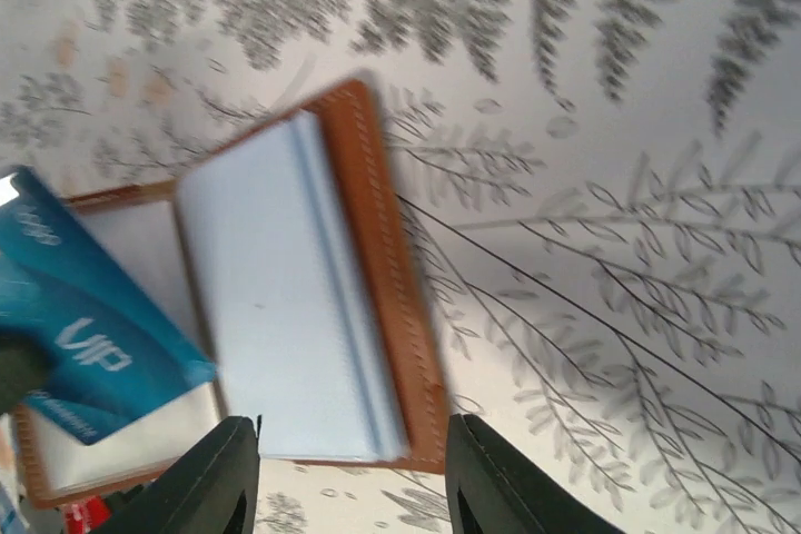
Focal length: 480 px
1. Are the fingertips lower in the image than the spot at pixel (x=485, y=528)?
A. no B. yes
A. no
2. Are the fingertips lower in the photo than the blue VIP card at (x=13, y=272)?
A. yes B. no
A. yes
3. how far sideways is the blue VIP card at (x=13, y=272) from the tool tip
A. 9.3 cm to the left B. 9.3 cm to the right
A. 9.3 cm to the left
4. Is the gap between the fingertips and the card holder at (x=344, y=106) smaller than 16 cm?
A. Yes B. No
A. Yes
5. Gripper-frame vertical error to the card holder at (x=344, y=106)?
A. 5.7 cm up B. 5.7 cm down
A. 5.7 cm up
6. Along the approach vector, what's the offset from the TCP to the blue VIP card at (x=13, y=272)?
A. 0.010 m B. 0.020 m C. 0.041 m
C. 0.041 m
